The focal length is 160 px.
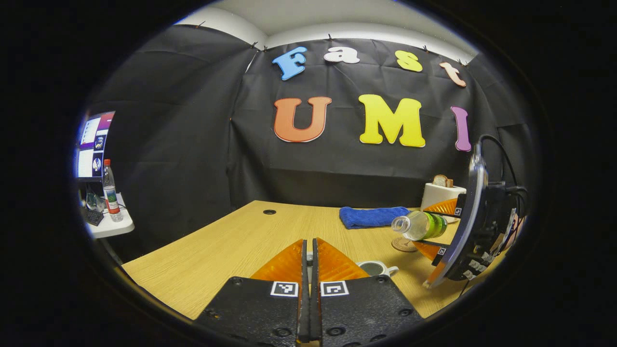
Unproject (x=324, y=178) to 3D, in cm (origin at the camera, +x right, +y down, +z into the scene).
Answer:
(7.2, 0.9, 72.7)

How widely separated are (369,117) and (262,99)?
2.055 ft

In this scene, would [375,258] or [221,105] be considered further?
[221,105]

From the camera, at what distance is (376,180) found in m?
0.670

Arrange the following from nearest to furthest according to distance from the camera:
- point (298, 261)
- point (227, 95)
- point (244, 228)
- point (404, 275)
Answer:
point (298, 261) < point (404, 275) < point (244, 228) < point (227, 95)

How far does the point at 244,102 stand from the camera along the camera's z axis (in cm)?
80.0

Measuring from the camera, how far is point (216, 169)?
2.447 ft

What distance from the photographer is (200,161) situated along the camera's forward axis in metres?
0.658

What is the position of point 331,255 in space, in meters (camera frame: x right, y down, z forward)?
(0.019, 0.074, 0.111)

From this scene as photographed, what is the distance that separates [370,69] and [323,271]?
104.6 centimetres

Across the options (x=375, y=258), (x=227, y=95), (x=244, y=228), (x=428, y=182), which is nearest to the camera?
(x=375, y=258)

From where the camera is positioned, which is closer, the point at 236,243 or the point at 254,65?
the point at 236,243

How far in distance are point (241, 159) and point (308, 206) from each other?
1.611 ft

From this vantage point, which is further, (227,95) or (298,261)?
(227,95)

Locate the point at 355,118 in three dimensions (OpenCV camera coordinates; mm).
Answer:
(231, -326, 695)

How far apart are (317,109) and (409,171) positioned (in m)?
0.593

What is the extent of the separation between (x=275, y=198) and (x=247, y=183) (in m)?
0.204

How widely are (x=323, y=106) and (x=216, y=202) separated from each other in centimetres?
83.8

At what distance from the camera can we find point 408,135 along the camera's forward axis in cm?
62.0

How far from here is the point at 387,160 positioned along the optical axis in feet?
2.153

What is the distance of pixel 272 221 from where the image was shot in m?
0.514

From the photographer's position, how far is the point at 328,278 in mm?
78

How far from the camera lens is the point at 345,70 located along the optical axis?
0.697m
